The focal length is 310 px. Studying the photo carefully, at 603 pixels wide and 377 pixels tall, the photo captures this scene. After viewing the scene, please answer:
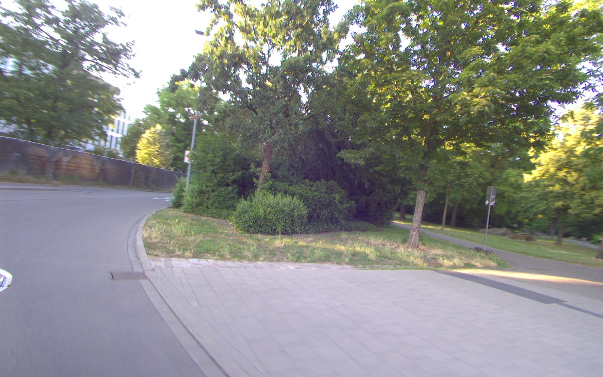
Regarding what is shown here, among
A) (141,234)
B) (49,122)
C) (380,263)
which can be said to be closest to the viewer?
(141,234)

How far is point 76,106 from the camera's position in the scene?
20.9 meters

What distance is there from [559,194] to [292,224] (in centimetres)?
2779

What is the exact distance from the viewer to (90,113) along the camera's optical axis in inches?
895

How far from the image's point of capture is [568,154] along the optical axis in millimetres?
31239

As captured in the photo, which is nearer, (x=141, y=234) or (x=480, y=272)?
(x=141, y=234)

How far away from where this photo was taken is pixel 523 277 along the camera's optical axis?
364 inches

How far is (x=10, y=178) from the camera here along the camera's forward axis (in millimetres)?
17192

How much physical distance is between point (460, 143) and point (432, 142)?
1.73 meters

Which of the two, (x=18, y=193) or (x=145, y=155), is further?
(x=145, y=155)

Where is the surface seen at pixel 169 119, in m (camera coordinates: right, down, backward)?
(-21.07, -11.81, -48.84)

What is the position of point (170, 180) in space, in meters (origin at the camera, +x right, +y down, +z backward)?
(-14.46, -1.70, -33.77)

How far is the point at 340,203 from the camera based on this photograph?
14263 mm

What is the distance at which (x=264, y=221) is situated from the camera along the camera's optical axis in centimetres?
1024

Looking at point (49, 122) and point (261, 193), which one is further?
point (49, 122)

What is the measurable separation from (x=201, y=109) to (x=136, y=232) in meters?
4.73

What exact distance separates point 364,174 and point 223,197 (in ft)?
25.2

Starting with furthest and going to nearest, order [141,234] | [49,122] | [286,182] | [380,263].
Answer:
1. [49,122]
2. [286,182]
3. [380,263]
4. [141,234]

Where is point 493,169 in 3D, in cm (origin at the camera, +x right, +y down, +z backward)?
(2751, -386, -4462)

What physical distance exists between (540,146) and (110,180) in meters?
28.4

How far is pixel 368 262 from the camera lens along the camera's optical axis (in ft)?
27.7

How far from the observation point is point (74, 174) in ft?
72.0

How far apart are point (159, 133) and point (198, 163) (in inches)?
948
